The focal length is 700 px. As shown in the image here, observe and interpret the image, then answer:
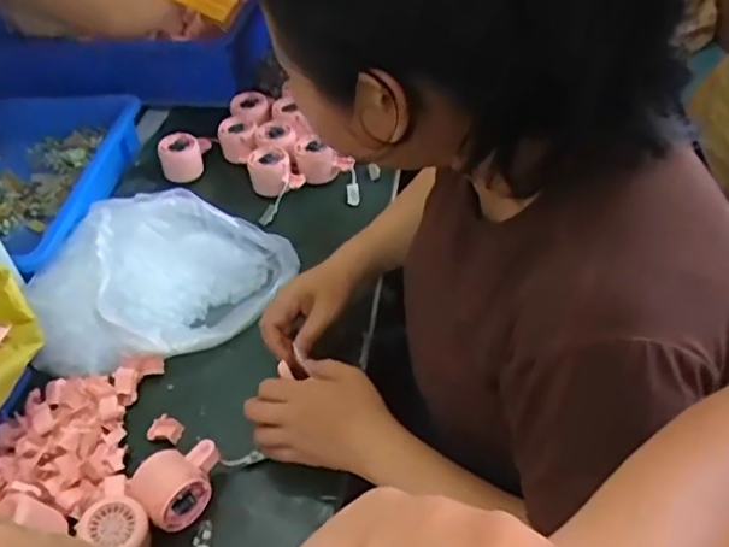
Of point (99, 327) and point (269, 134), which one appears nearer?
point (99, 327)

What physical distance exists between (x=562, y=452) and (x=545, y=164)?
7.22 inches

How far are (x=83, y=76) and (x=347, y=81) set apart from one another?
930 mm

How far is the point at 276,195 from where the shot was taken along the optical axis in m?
0.991

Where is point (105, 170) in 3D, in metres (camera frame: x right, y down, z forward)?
(-0.377, -0.150, 1.013)

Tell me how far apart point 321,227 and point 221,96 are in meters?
0.346

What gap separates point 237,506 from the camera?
0.660 m

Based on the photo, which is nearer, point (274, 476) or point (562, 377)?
point (562, 377)

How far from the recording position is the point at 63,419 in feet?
2.422

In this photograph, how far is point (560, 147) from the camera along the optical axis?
1.404ft

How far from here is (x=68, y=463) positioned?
68.1 centimetres

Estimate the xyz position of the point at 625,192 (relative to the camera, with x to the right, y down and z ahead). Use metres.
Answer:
(0.161, -0.050, 0.430)

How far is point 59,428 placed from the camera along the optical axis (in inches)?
28.90

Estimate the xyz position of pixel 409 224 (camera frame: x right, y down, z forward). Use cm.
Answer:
(4.7, -5.1, 73.4)

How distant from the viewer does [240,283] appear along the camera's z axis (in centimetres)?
88.8

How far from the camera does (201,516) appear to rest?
64.8cm

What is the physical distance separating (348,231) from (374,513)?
829 mm

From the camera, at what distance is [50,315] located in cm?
80.3

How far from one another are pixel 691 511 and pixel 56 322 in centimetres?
72.6

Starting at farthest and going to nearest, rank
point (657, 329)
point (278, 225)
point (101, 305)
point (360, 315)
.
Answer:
point (278, 225) > point (360, 315) > point (101, 305) > point (657, 329)

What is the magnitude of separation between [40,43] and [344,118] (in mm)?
940

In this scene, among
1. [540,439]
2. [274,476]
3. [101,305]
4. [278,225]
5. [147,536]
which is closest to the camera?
[540,439]

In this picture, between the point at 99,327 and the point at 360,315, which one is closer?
the point at 99,327
